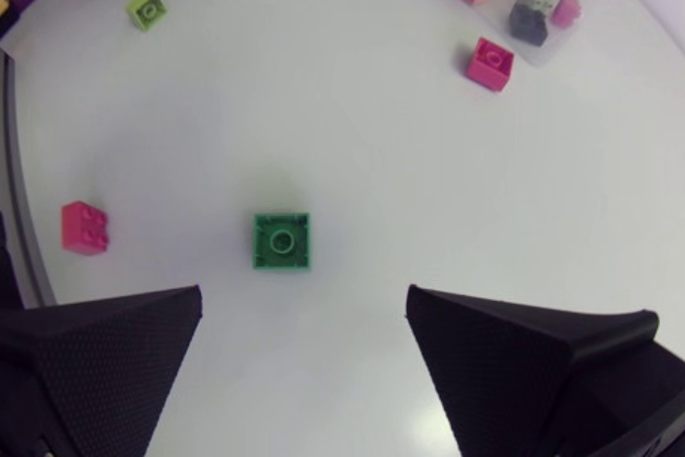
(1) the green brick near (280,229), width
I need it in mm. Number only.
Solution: 32
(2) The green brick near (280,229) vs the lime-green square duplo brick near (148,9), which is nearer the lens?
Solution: green brick
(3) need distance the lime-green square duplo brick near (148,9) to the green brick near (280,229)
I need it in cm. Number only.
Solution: 26
